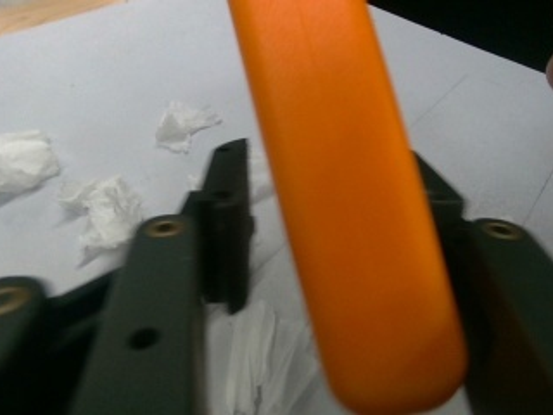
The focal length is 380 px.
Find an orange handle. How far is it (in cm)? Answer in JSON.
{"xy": [356, 213], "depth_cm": 6.5}
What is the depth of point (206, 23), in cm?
34.2
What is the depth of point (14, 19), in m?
0.359
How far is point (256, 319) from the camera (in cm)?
16.1
